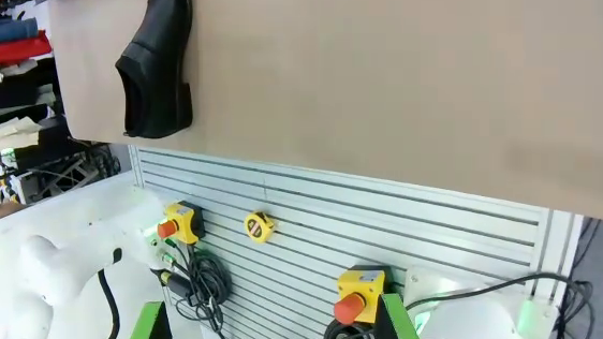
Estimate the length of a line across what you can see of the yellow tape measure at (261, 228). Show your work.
Actual span: about 5.9 cm
Edge pixels: (247, 215), (269, 236)
Span in the image = sqrt((269 - 247)^2 + (236 - 215)^2) = 30 px
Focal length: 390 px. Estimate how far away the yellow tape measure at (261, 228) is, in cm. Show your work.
Distance from the camera = focal length * actual span / span in the image = 390 * 5.9 / 30 = 76.7 cm
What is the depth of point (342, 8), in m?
0.35
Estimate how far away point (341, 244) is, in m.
0.65
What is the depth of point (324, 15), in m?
0.37
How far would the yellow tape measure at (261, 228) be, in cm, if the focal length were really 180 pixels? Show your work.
Distance from the camera = focal length * actual span / span in the image = 180 * 5.9 / 30 = 35.4 cm
